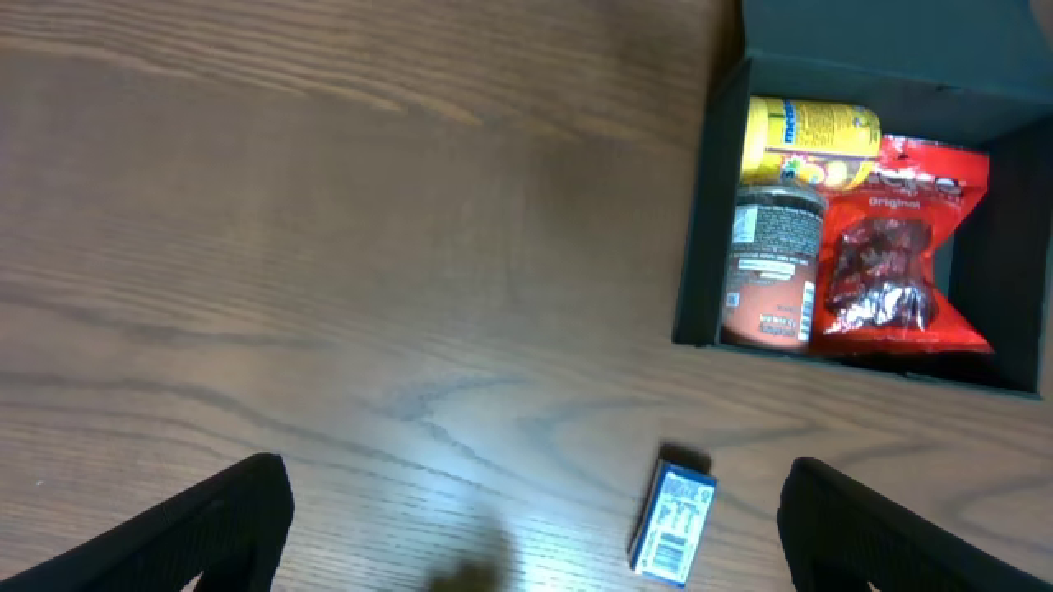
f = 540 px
Input: Can I get the width of the container seen at [777, 232]? (in centimeters) Roughly is fine. Tell me briefly.
Output: Maybe 5 cm.
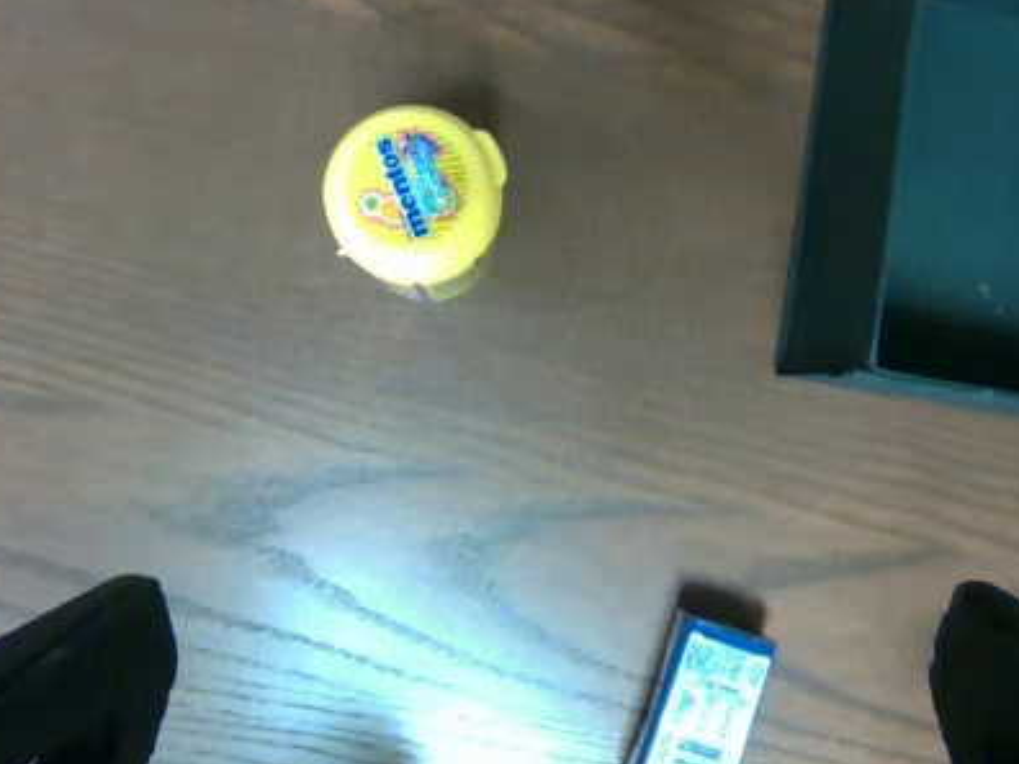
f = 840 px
Input: Can I get the width of the yellow round-lidded tub seen at [418, 165]? (in centimeters) Roughly is fine. Tell me briefly.
Output: Maybe 6 cm.
